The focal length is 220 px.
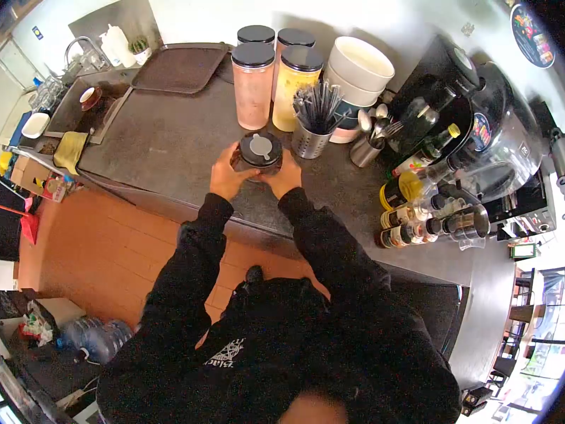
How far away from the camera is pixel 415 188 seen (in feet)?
1.637

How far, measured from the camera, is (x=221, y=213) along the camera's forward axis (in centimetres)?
39.6

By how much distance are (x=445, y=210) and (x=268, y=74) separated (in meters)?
0.603

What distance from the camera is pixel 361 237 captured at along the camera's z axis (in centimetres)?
53.4

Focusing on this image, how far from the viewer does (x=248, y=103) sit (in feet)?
1.568

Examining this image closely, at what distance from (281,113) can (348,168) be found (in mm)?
240

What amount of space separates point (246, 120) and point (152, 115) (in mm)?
337

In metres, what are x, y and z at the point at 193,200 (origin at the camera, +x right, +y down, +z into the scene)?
(-0.233, -0.032, 0.535)

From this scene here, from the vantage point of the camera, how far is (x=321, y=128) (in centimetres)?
47.5

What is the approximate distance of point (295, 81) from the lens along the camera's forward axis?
39.8 centimetres

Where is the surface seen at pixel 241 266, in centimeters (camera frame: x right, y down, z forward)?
(-25.2, 33.6, 129.4)

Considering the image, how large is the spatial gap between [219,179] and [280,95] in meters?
0.257

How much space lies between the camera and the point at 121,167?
51.6 cm

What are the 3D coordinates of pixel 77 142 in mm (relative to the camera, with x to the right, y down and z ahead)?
(-773, -282, 514)

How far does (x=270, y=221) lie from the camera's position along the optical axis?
0.531 meters

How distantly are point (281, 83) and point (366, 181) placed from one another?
1.151ft

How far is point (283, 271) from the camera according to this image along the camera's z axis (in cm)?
121.6
